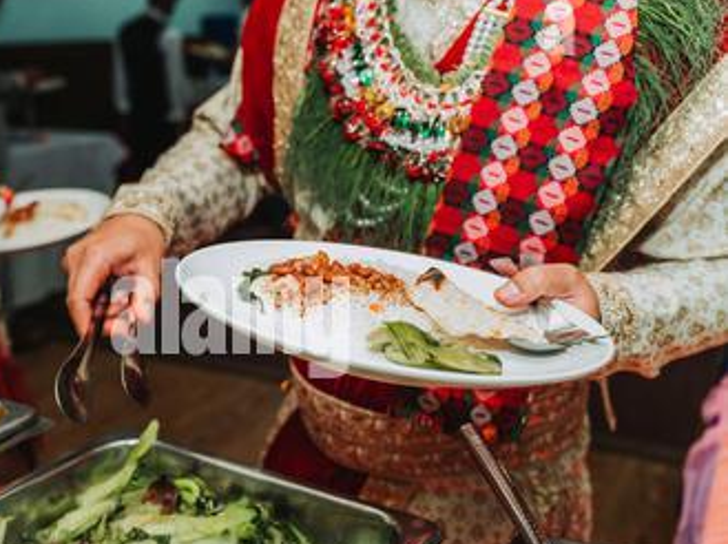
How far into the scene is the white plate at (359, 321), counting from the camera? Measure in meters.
Maybe 0.894 m.
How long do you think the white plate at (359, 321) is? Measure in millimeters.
My estimate is 270 mm.
